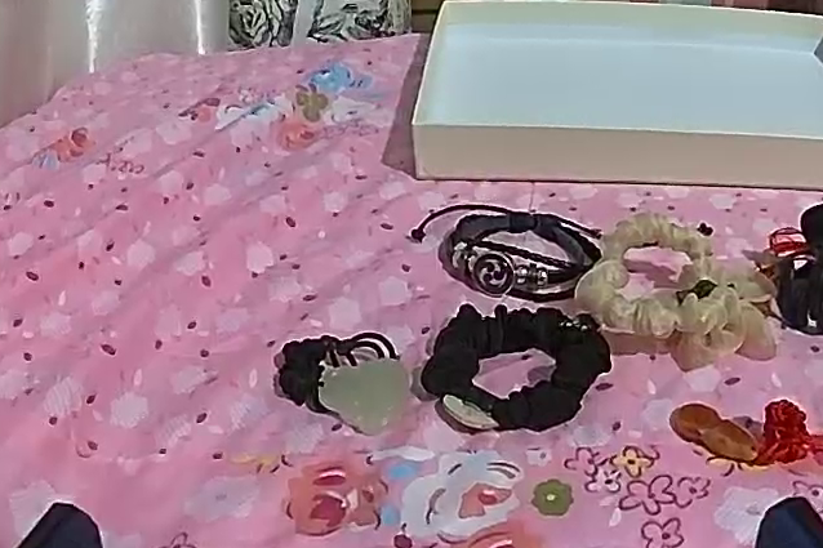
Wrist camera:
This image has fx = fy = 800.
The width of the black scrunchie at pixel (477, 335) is 2.5 in.
